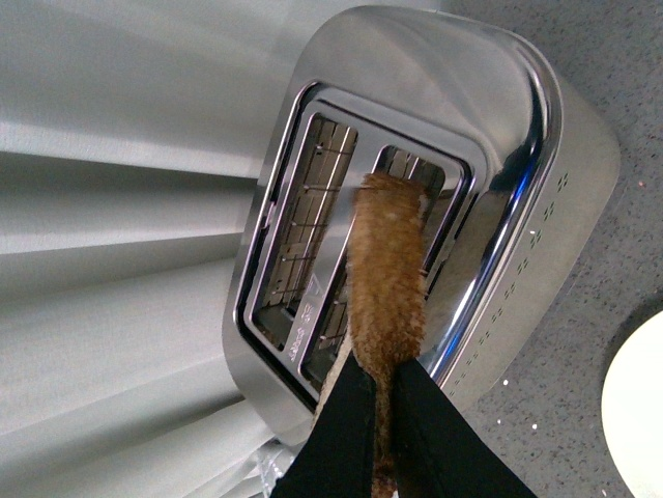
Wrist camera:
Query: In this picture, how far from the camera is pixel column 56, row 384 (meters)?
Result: 0.271 meters
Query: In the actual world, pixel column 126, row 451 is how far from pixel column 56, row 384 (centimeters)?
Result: 15.7 centimeters
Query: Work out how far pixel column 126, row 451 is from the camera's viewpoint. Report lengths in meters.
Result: 0.390 meters
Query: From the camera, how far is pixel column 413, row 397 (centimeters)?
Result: 7.5 centimeters
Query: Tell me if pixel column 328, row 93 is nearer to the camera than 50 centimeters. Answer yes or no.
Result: yes
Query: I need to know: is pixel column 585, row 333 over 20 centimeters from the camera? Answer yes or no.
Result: yes
